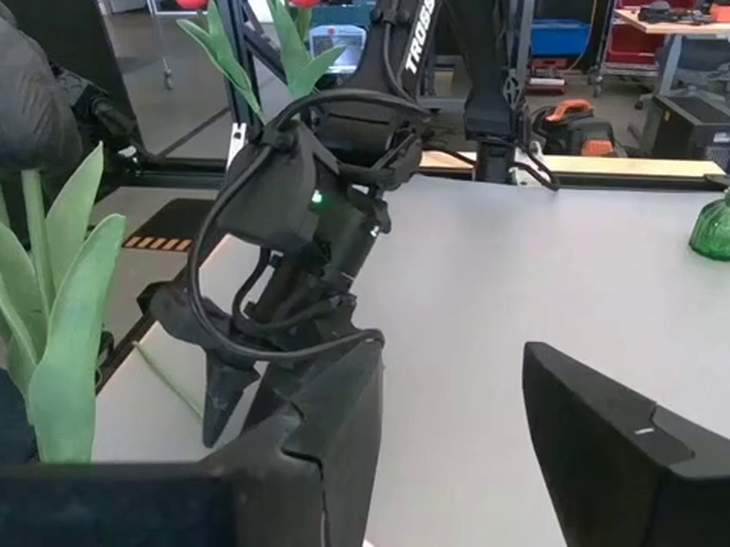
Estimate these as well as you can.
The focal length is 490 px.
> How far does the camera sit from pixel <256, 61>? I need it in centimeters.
70.0 cm.
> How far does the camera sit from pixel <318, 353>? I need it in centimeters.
32.7 cm.
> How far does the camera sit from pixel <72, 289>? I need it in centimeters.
15.7 cm.
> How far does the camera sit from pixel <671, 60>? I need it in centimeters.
282.0 cm.
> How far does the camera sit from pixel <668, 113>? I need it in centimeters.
211.6 cm.
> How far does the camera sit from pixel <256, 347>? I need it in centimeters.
33.8 cm.
